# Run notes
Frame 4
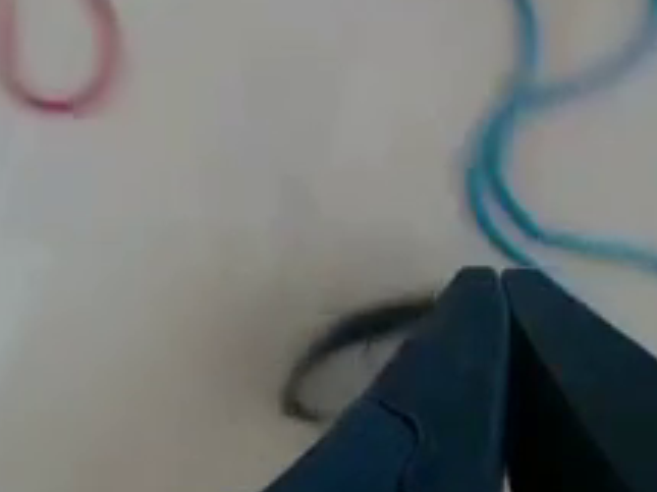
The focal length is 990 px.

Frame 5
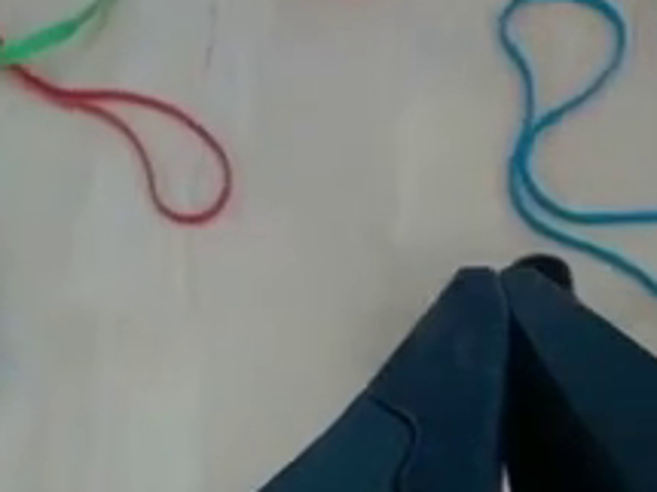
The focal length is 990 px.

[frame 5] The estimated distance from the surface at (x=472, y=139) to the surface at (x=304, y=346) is 3 inches.
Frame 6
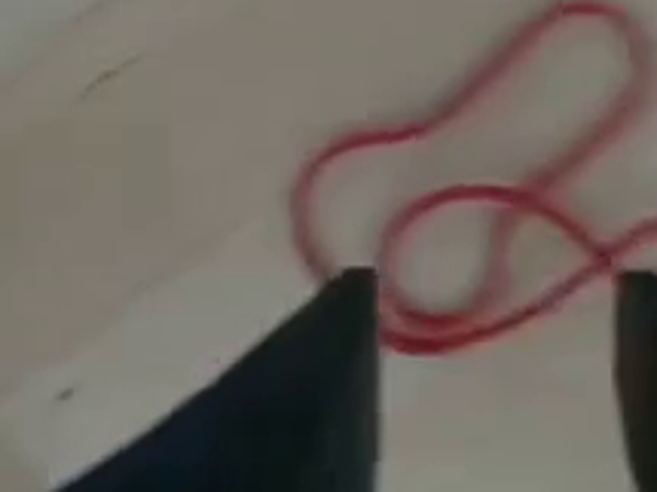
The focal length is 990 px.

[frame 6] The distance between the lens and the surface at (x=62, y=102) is 7 inches.
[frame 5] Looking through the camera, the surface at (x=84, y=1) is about 13 inches away.
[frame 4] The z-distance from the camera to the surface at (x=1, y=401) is 8 inches.
